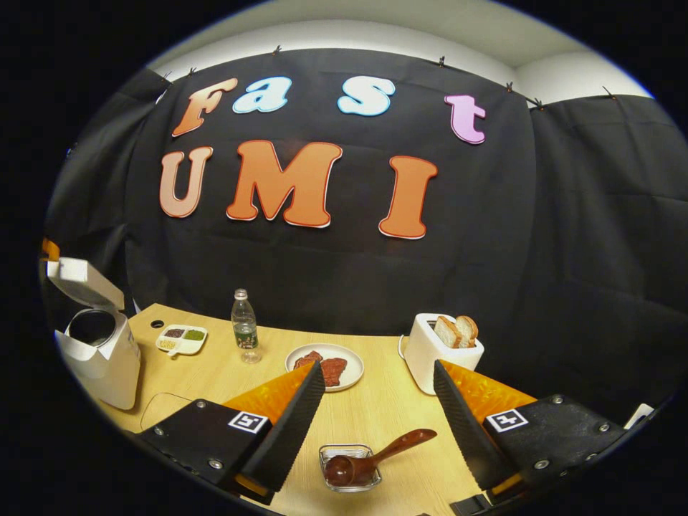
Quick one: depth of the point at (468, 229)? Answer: 70.6 cm.
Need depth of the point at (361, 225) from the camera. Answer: 71.4 cm.
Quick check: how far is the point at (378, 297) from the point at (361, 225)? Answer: 27.4 cm.
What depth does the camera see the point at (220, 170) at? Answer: 67.7 cm.
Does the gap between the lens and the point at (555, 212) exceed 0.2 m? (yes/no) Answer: Yes.
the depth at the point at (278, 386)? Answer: 10.3 cm.
